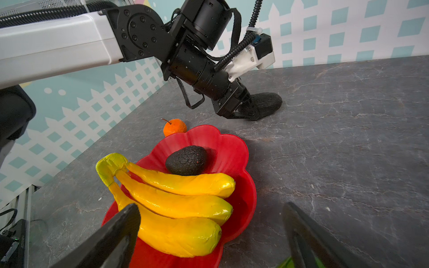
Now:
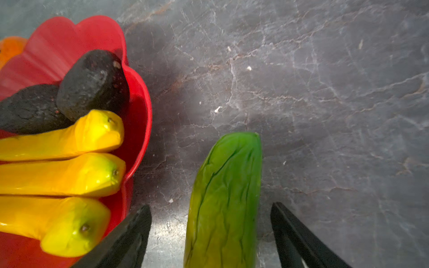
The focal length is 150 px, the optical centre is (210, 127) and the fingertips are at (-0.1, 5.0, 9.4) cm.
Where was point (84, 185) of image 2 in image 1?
[210, 211]
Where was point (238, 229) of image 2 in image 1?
out of view
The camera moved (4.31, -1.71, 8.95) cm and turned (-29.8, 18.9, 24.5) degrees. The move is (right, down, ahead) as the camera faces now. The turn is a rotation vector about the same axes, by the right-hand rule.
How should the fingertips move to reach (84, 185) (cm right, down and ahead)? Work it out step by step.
Match in image 1: (210, 211)
Lens distortion: small
Without the rotation = (210, 211) rotated by (29.8, -18.9, -24.5) degrees = (179, 131)
Disparity in x = 179 - 84 = 95 px
Pixels from centre = 179 - 210 = -31 px
Depth = (focal length × move right - pixels from centre × move ahead) / disparity = (150 × 4.31 - (-31) × 8.95) / 95 = (646.5 - (-277.45)) / 95 = 923.95 / 95 = 9.7 cm
Right of the camera ≈ -8.2 cm
Down from the camera ≈ 3.5 cm
From the fingertips = (right, down, depth) - fingertips = (-8.2, 3.5, 9.7) - (-0.1, 5.0, 9.4) = (-8.1, -1.5, 0.3) cm
Would closing now pinch that exact spot? no
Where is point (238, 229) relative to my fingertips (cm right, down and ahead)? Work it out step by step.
Match in image 1: out of view, so can't triangulate
Depth ≈ 9.1 cm
Right of the camera ≈ 1.7 cm
Down from the camera ≈ 5.8 cm
From the fingertips = (right, down, depth) - fingertips = (1.7, 5.8, 9.1) - (-0.1, 5.0, 9.4) = (1.8, 0.8, -0.3) cm
Would closing now pinch that exact spot? yes
